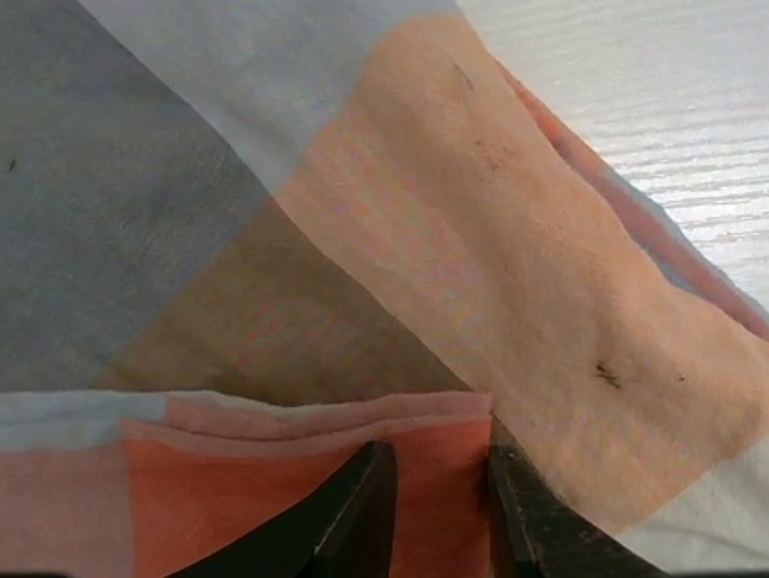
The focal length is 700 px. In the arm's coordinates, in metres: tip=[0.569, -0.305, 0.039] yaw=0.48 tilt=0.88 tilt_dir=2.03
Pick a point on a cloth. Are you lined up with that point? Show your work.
Cloth: pixel (249, 171)
Spot straight below the gripper: (437, 457)
Error right in the picture ≈ -0.040 m
Error up in the picture ≈ 0.061 m
Picture right, in the arm's axes = (cos(yaw), sin(yaw)) = (cos(0.48), sin(0.48)) = (0.887, 0.462)
Picture up, in the arm's axes = (-sin(yaw), cos(yaw)) = (-0.462, 0.887)
Move = error right × picture right + error up × picture up = -0.040 × (0.887, 0.462) + 0.061 × (-0.462, 0.887) = (-0.064, 0.036) m
New position = tip + move = (0.569, -0.305) + (-0.064, 0.036) = (0.505, -0.269) m
Distance to move = √((-0.064)² + 0.036²) = 0.073 m
Lined up (within 0.02 m)? 0.073 ≥ 0.02, so no
